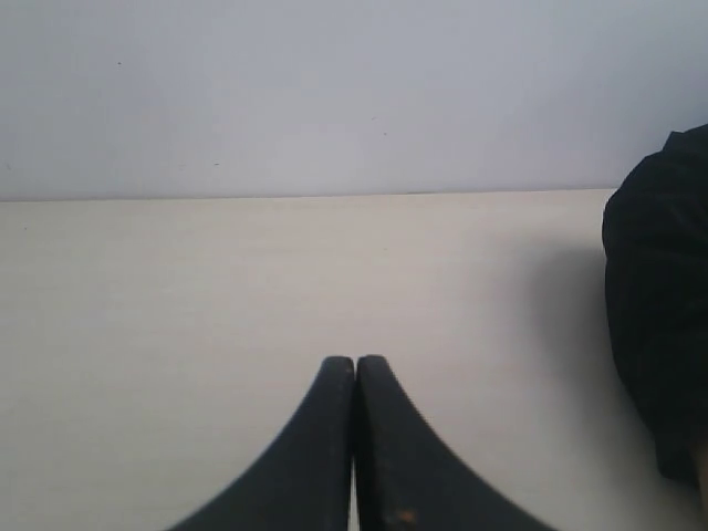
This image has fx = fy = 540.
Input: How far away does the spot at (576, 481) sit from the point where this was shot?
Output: 0.339 m
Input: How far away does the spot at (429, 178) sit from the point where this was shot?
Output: 0.699 m
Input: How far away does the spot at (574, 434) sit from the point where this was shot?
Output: 0.371 m
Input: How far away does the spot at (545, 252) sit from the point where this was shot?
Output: 0.581 m
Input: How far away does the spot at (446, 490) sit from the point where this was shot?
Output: 0.069 m
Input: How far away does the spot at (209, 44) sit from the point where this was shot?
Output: 0.599 m
